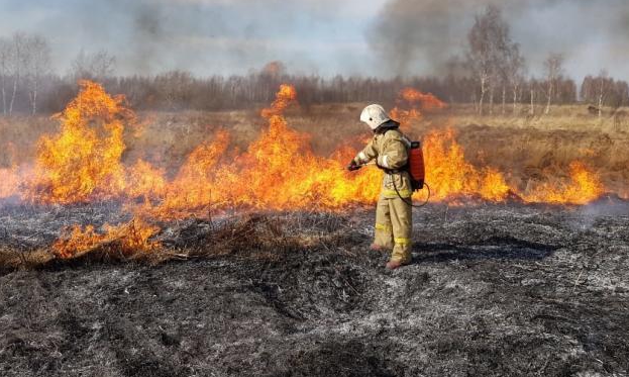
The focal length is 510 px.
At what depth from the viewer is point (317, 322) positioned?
5573mm

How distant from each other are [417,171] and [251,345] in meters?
3.41

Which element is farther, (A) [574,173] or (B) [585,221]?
(A) [574,173]

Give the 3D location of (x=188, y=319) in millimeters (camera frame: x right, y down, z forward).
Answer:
(-1349, 1403, 5465)

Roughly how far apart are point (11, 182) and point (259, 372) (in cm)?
1154

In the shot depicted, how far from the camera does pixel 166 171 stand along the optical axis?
1720 centimetres

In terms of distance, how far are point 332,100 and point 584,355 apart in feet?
57.1

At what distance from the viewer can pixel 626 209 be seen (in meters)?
12.5

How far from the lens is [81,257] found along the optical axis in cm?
739

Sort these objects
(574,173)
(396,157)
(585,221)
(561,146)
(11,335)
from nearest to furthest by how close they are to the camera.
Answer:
(11,335), (396,157), (585,221), (574,173), (561,146)

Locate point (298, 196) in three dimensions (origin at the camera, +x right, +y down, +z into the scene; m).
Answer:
(-0.39, 0.19, 12.21)

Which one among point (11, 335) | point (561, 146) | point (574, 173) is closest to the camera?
point (11, 335)

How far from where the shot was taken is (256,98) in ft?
73.8

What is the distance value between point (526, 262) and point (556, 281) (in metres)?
0.87

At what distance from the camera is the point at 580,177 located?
15.8 meters

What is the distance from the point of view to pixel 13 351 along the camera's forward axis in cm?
465

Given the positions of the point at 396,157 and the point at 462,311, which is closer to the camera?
the point at 462,311

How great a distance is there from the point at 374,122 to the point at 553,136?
673 inches

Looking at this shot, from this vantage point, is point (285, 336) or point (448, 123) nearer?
point (285, 336)

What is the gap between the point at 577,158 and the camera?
19431mm

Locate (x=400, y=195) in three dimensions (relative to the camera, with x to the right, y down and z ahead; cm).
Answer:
(119, 10, 700)

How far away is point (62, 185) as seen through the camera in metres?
12.5

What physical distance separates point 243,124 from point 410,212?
1717 cm
